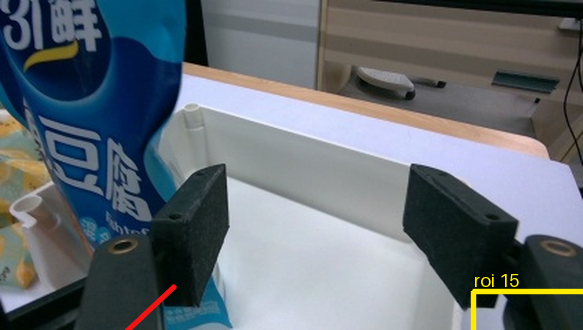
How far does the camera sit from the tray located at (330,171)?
Approx. 0.293 m.

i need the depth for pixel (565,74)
Approx. 1.144 m.

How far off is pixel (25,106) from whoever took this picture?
Approx. 0.160 m.

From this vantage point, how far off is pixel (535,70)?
Approx. 1.182 m.

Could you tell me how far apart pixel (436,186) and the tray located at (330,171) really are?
Approx. 0.208 m.

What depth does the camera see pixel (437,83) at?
Approx. 2.095 m.

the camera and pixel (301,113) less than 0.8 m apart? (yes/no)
Yes.

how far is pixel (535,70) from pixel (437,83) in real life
Approx. 0.937 m.

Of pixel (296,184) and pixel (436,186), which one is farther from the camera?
Pixel (296,184).

